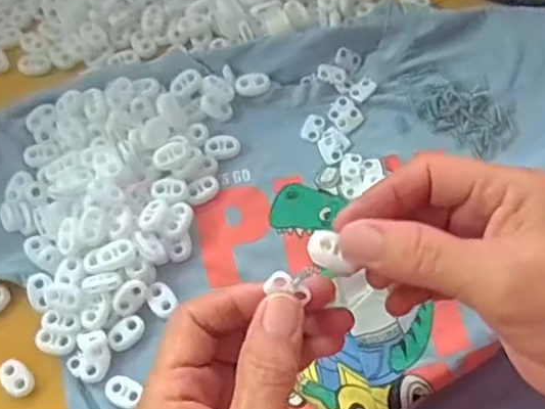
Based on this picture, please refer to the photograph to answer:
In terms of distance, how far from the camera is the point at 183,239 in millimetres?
375

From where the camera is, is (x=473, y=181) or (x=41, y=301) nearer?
(x=473, y=181)

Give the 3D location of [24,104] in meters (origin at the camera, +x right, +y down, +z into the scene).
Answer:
(-0.166, -0.067, 0.419)

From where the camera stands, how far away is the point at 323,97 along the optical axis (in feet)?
1.34

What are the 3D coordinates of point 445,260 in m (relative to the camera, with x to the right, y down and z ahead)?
(0.064, 0.021, 0.230)

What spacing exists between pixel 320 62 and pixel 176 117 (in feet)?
0.33

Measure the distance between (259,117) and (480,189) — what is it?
188 millimetres

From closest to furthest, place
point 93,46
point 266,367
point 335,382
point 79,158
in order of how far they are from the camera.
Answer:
point 266,367, point 335,382, point 79,158, point 93,46

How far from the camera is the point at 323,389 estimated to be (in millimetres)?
338

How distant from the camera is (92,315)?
0.35 meters

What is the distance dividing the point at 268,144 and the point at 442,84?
0.396ft

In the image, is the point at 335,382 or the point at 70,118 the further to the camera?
the point at 70,118

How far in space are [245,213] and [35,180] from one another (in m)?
0.13

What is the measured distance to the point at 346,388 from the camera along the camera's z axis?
0.34 metres

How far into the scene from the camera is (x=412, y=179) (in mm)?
256

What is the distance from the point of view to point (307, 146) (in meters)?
0.40

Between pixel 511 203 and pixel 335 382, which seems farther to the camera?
pixel 335 382

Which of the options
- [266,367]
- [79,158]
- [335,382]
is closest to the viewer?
[266,367]

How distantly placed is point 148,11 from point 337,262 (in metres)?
0.26

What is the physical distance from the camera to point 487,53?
41.4 cm

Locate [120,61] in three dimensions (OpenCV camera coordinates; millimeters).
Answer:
(-104, -98, 428)

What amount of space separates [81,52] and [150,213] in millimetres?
136

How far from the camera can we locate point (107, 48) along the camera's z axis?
16.97 inches
